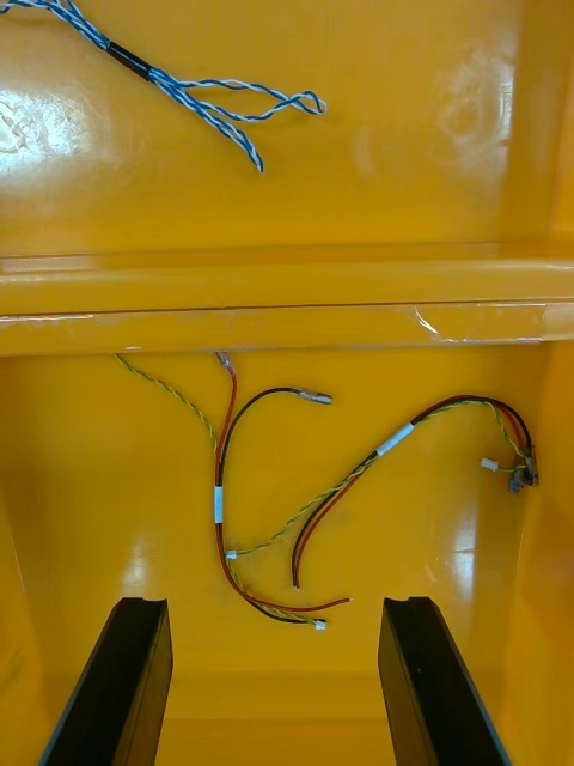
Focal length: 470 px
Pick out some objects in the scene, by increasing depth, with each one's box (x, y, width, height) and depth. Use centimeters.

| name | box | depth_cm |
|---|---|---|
| blue white twisted cable | [0, 0, 326, 172] | 20.7 |
| yellow plastic bin | [0, 0, 574, 766] | 22.4 |

